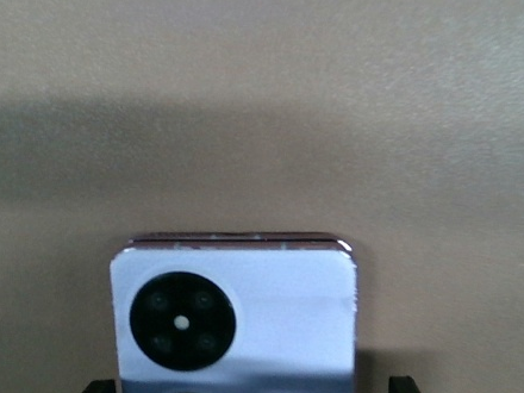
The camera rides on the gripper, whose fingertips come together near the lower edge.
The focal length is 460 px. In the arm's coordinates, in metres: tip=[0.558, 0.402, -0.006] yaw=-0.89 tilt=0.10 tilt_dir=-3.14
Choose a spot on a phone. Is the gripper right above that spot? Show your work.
Phone: pixel (236, 366)
Going straight down, the gripper lands at: (253, 386)
Error right in the picture: about -0.002 m
Error up in the picture: about 0.023 m
Picture right, in the arm's axes = (cos(yaw), sin(yaw)) = (cos(-0.89), sin(-0.89)) = (0.629, -0.777)
Picture up, in the arm's axes = (-sin(yaw), cos(yaw)) = (0.777, 0.629)
Move = error right * picture right + error up * picture up = -0.002 * (0.629, -0.777) + 0.023 * (0.777, 0.629) = (0.017, 0.016) m
Target = tip + move = (0.558, 0.402) + (0.017, 0.016) = (0.575, 0.418) m
Length of the move = sqrt(0.017^2 + 0.016^2) = 0.023 m
Lined up (within 0.02 m)? 0.023 >= 0.02, so no
